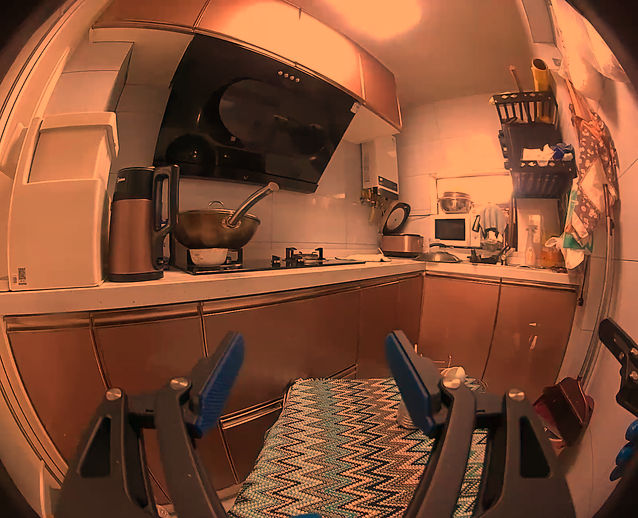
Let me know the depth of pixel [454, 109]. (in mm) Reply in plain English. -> From the lens, pixel [454, 109] is about 1470 mm away.
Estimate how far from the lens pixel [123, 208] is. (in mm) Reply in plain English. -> Pixel [123, 208] has a depth from the camera of 401 mm.
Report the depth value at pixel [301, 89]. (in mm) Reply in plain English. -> Along the camera's viewing axis, pixel [301, 89] is 847 mm out.
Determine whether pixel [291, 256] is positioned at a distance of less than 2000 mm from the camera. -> Yes
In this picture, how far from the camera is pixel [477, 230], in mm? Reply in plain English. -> The camera's distance to pixel [477, 230] comes out to 1263 mm.
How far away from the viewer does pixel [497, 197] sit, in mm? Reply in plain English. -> Pixel [497, 197] has a depth from the camera of 1397 mm.
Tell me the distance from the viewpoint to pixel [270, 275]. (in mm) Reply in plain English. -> Judging by eye, pixel [270, 275] is 610 mm from the camera.
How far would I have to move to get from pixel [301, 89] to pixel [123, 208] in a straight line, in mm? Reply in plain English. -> Pixel [301, 89] and pixel [123, 208] sit about 860 mm from each other.
